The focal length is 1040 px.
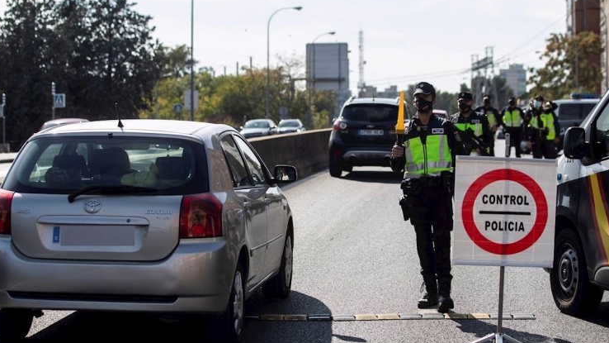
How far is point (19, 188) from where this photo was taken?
6539 millimetres

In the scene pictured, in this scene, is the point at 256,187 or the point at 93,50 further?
the point at 93,50

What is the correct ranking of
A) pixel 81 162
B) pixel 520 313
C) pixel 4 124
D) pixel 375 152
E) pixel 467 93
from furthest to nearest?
pixel 4 124, pixel 375 152, pixel 467 93, pixel 520 313, pixel 81 162

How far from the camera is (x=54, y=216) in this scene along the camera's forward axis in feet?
20.8

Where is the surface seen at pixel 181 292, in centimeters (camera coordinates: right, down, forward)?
(-74, 72, 625)

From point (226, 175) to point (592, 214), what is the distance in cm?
265

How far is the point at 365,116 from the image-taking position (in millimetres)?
23136

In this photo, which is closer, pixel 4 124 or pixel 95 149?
pixel 95 149

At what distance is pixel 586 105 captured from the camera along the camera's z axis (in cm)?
3352

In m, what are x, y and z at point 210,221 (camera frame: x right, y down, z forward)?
(-0.58, 0.30, 6.37)

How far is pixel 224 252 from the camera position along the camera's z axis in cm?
642

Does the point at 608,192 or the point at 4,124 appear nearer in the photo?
the point at 608,192

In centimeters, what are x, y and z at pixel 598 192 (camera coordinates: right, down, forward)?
(208, 15, 734)

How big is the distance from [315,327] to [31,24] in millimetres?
62032

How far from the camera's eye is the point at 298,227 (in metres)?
14.1

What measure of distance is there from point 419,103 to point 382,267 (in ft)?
9.00

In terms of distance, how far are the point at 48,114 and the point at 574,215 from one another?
60.4m

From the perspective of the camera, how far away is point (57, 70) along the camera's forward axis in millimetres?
65790

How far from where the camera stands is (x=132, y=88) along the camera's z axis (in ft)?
231

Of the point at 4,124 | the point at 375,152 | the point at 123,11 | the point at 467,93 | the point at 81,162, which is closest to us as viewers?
the point at 81,162

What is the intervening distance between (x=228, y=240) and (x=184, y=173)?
1.68 ft

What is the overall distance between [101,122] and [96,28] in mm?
65237

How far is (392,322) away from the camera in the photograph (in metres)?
7.60
